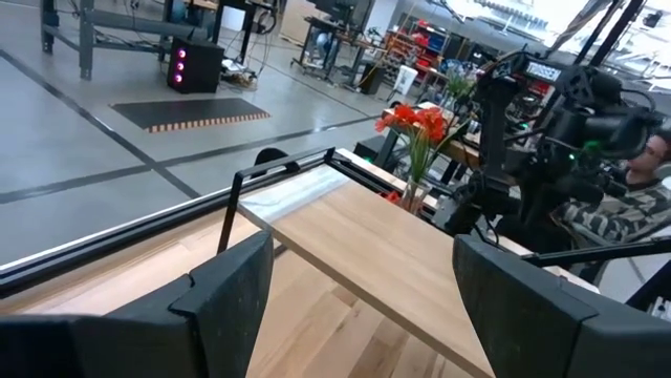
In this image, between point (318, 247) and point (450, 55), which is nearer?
point (318, 247)

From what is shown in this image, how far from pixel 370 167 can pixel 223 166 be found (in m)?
1.662

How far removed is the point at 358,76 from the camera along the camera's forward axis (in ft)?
16.650

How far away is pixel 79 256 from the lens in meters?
0.397

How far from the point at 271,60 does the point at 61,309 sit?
17.496 ft

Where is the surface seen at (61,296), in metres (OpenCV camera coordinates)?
(-0.298, 0.113, 0.362)

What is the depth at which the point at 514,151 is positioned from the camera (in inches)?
23.18

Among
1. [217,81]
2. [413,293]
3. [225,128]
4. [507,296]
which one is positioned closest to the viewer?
[507,296]

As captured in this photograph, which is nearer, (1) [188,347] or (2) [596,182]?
(1) [188,347]

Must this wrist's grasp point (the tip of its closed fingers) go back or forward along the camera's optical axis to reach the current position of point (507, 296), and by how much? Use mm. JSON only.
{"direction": "back", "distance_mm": 29}

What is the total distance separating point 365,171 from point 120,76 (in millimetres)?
3095

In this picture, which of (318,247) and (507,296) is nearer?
(507,296)

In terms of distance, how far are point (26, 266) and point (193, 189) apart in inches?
67.67

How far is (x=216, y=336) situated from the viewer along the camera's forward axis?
2.79 inches

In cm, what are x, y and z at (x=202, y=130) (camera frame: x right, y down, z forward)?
(-107.9, -48.8, 271.7)

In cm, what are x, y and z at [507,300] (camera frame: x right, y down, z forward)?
(4.1, 2.6, 8.1)

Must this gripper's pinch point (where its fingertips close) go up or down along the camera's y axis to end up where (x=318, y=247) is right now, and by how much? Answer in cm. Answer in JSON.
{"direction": "down", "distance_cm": 3.7}

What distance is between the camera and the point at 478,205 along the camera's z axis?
72.1cm

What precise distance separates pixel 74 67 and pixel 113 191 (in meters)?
1.840

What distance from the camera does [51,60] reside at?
110.21 inches

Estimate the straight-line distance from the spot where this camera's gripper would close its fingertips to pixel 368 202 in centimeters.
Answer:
36.7

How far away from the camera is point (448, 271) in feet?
1.282

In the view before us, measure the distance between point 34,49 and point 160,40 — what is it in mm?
1000

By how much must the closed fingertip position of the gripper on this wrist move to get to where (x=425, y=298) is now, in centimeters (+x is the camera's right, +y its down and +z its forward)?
(7.6, 8.6, 22.4)

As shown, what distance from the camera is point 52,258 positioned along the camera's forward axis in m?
0.383

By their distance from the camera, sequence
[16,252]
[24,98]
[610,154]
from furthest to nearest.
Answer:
[24,98], [16,252], [610,154]

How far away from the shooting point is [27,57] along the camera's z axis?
2.700 meters
